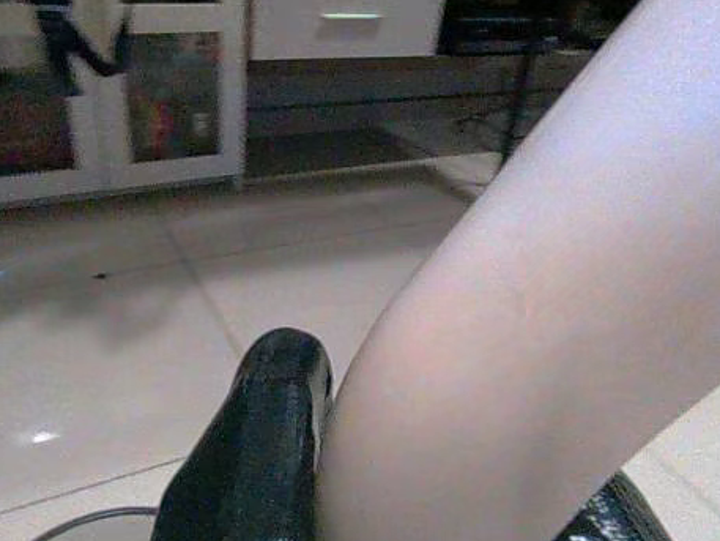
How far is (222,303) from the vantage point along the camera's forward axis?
1.138 metres

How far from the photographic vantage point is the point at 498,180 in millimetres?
64

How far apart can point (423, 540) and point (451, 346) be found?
0.018m

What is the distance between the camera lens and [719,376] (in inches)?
2.70

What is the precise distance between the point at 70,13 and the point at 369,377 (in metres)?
0.647

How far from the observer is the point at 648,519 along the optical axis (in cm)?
6.4

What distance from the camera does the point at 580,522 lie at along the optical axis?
0.199ft

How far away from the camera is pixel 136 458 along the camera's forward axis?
84.7 centimetres

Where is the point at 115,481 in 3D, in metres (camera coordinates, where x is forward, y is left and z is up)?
(0.817, 0.326, -0.281)

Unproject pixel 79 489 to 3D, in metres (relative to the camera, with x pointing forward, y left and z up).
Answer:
(0.804, 0.370, -0.288)

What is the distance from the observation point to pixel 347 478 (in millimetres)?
62

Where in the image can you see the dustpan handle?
(578, 314)

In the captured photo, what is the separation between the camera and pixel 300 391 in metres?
0.065
